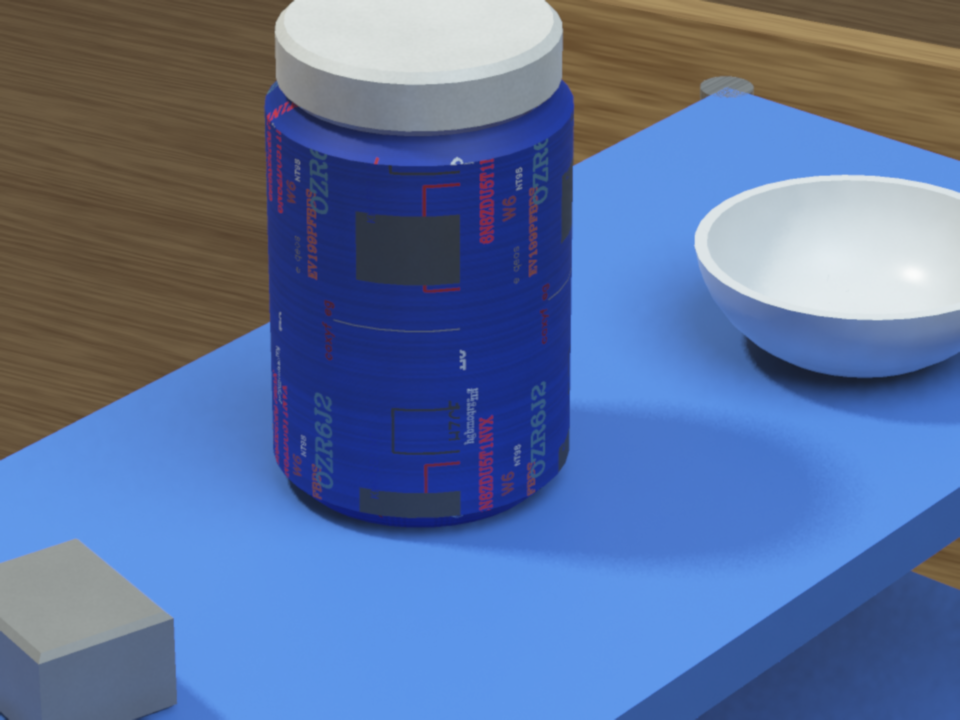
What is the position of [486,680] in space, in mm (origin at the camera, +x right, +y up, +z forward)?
(1, -68, 852)

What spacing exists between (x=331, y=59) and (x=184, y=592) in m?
0.12

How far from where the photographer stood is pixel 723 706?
3.572ft

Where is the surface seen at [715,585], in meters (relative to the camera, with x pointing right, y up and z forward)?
(0.052, -0.050, 0.887)

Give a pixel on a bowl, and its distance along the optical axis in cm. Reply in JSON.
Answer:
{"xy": [839, 270], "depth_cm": 101.2}

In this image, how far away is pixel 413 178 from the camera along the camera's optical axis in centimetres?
86.3

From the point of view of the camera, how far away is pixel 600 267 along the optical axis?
1030 millimetres

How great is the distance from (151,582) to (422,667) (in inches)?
2.77

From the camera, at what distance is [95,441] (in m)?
0.95

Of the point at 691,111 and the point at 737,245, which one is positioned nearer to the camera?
the point at 737,245

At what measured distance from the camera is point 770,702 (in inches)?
42.94

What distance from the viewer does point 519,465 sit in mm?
905

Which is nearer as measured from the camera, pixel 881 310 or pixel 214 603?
pixel 214 603

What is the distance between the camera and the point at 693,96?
1.58m

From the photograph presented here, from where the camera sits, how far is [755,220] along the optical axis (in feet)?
3.30

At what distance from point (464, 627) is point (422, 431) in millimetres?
48

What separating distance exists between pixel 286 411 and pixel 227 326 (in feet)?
8.94

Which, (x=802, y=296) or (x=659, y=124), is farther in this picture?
(x=659, y=124)
